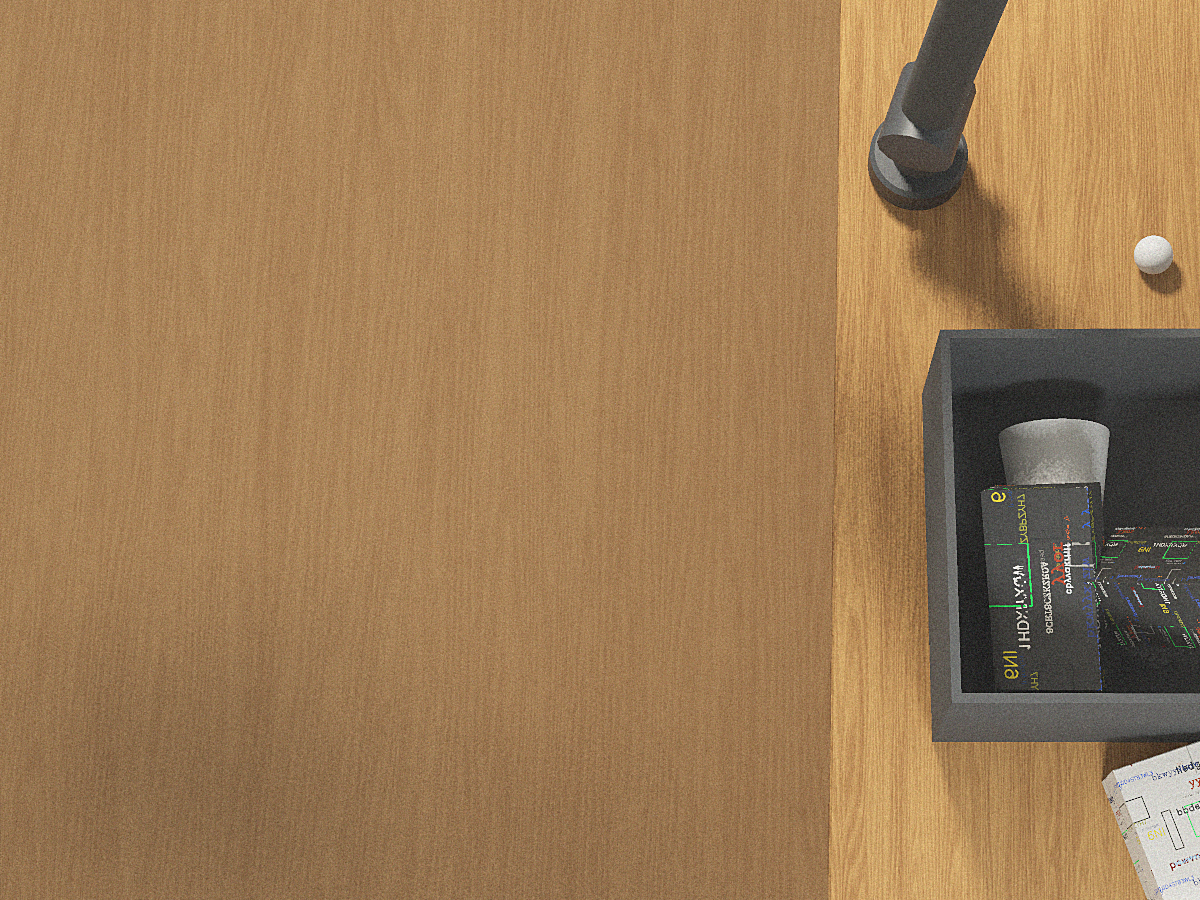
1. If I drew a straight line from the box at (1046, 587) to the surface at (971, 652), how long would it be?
My estimate is 0.11 metres.
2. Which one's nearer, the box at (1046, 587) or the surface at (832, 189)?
The box at (1046, 587) is nearer the lens.
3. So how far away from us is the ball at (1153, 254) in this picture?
Depth: 2.24 metres.
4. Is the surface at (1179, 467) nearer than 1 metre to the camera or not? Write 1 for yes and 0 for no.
0
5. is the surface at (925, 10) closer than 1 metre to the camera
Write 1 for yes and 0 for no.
0
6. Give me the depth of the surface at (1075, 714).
The depth is 2.04 metres.
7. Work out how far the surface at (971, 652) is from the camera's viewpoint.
Close to 2.18 metres.
